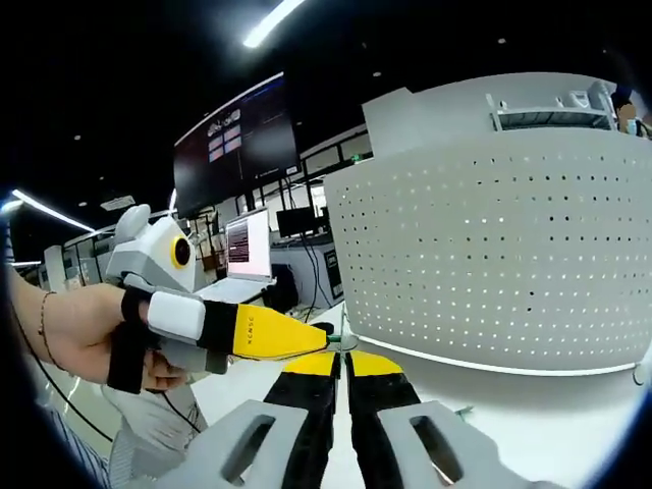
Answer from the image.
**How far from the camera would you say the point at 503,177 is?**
I'd estimate 20.5 centimeters.

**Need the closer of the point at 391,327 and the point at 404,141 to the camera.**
That's the point at 391,327.

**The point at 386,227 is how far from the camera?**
I'd estimate 35.6 centimeters.

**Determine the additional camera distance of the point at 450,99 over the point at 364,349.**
Around 155.2 centimeters, I think.

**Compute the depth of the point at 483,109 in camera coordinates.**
The point at 483,109 sits about 176.1 centimeters away.

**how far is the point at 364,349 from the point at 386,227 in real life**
About 26.7 centimeters, straight-line.

